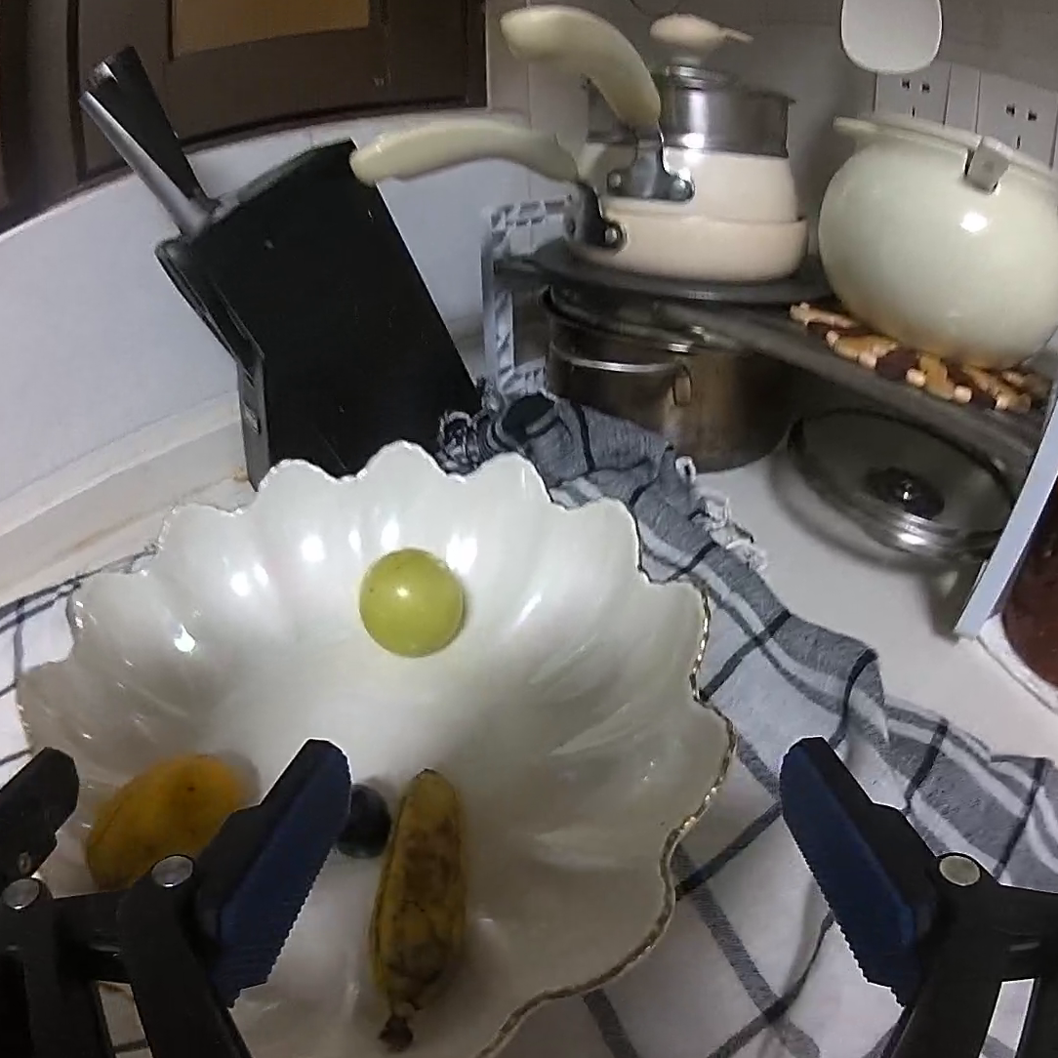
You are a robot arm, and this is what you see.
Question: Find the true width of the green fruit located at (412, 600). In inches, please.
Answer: 2.0 in

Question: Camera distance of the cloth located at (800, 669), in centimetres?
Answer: 27.6 cm or so.

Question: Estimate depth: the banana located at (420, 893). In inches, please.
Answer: About 6.6 in from the camera.

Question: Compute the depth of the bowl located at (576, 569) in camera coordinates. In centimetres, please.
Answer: Depth: 27.3 cm.

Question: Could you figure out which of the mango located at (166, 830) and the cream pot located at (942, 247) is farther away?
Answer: It would be the cream pot.

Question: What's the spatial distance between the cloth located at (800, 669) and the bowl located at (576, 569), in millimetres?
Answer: approx 120 mm

